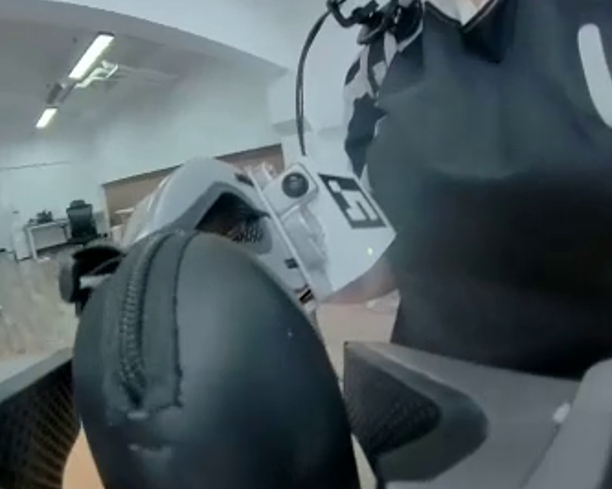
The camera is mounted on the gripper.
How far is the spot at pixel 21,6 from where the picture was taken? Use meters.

0.560

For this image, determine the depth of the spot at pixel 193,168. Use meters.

0.131

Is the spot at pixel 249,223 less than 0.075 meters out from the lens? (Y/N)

N

